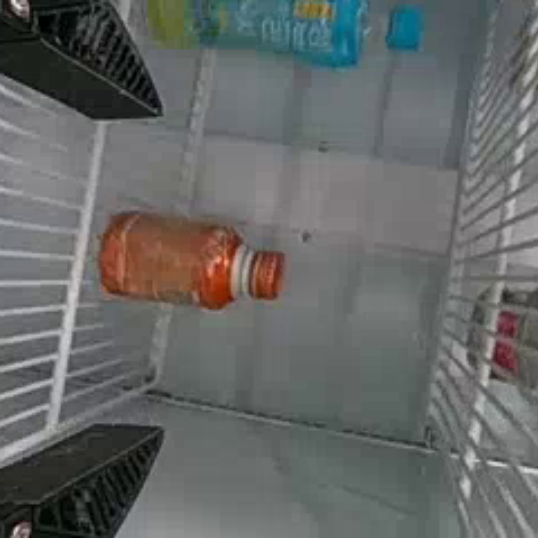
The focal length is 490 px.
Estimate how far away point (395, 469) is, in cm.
40.4
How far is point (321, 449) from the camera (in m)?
0.423
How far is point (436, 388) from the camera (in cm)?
47.6
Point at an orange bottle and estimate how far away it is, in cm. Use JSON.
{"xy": [173, 258], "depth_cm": 33.9}
